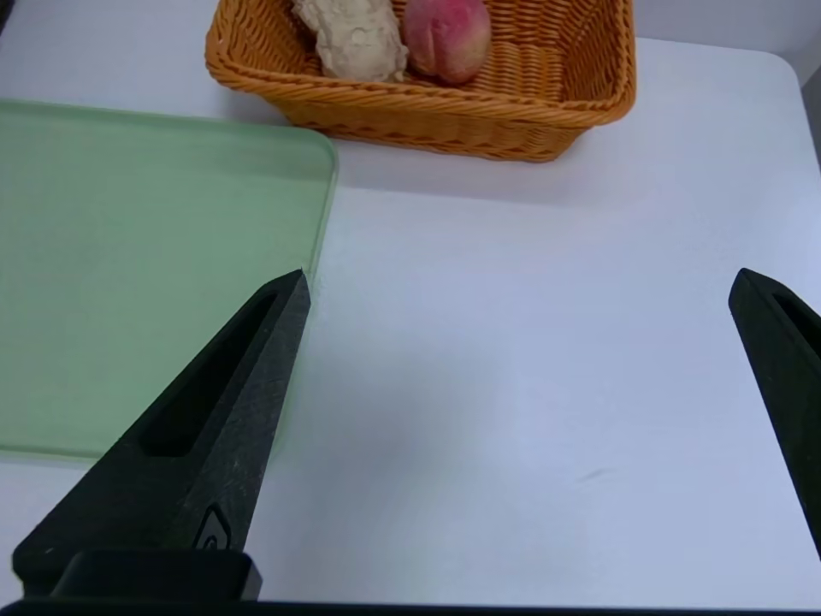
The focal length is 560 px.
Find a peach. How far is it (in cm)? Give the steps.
Position in the image: (448, 26)
Endpoints: (404, 41), (490, 41)
Size in pixels = 490 - 404 = 86 px
Actual size ≈ 6.7 cm
Distance = focal length · actual size / size in pixels = 560 · 6.7 / 86 = 43.6 cm
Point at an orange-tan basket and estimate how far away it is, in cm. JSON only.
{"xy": [531, 112], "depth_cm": 36.1}
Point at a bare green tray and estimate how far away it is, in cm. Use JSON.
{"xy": [113, 221], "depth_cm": 40.4}
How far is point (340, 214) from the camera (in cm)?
42.2
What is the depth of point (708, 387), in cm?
38.0
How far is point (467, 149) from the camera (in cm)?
44.4
